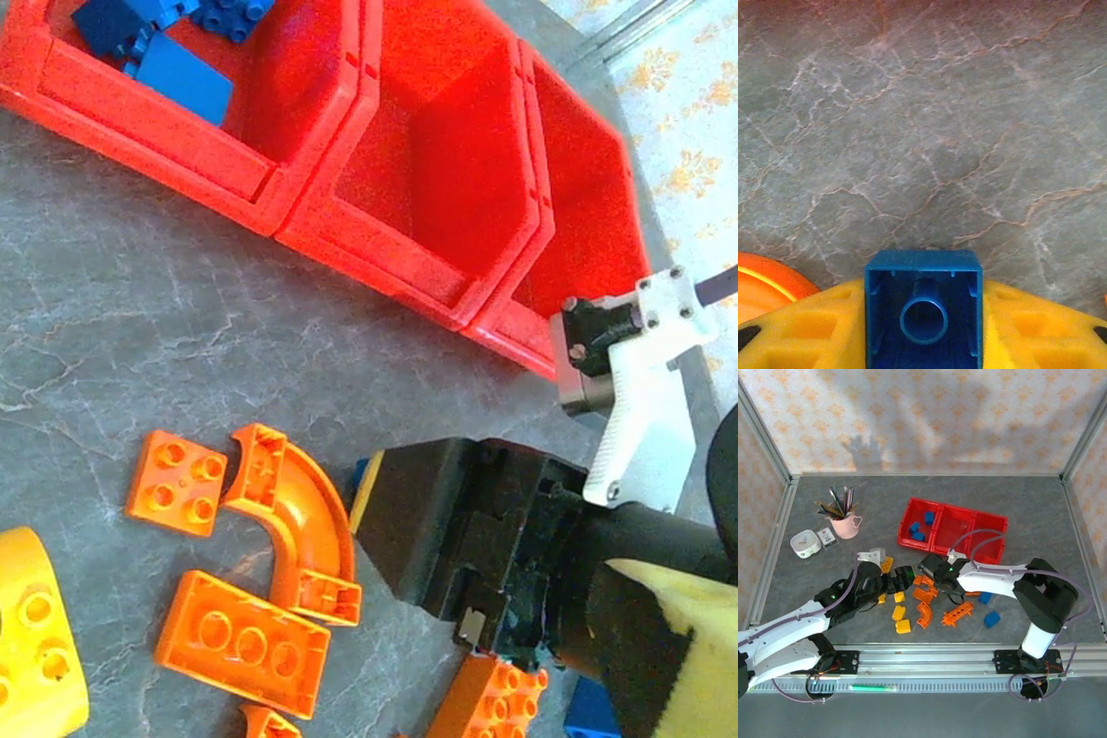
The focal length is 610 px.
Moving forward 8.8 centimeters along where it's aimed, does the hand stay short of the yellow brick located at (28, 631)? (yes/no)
no
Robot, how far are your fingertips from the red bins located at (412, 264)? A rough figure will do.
The red bins located at (412, 264) is located 22 centimeters from the end effector's fingertips.
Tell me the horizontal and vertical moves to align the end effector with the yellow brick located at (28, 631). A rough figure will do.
The lateral and vertical move bringing the gripper in line with the yellow brick located at (28, 631) is 7 centimeters to the left and 7 centimeters down.
